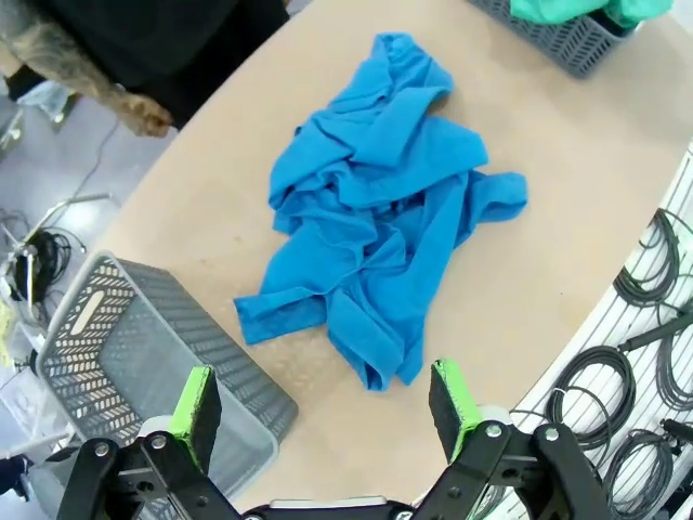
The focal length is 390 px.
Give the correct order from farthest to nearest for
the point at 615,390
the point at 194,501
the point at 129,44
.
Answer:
the point at 615,390
the point at 129,44
the point at 194,501

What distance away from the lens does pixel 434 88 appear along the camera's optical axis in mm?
406

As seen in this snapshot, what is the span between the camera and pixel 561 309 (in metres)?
0.439

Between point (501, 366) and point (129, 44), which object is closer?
point (501, 366)

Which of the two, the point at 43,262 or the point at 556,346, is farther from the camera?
the point at 43,262

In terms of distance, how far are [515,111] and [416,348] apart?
33.4 centimetres

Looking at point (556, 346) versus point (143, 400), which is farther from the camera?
point (143, 400)

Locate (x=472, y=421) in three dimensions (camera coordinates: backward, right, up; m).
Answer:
(-0.102, 0.036, -0.046)

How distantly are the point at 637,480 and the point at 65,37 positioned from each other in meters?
1.276

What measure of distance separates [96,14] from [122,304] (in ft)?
1.424

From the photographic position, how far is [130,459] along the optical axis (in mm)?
84

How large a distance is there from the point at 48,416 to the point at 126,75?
1.811 meters

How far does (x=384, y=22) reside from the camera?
494 mm

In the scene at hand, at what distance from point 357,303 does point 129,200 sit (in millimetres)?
384

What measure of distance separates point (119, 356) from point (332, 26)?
1.910ft

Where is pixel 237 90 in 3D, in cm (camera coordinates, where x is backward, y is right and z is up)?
(-51.5, -15.7, 24.8)

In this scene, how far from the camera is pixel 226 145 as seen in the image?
1.675ft

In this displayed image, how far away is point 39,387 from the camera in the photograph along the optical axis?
5.004 feet

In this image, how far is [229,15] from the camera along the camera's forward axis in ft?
1.908

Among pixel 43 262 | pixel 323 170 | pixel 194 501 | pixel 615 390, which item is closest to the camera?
pixel 194 501

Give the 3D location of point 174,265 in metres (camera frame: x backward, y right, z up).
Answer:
(-0.508, -0.237, -0.005)

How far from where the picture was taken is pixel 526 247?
0.451 metres

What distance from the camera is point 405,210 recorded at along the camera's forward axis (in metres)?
0.430
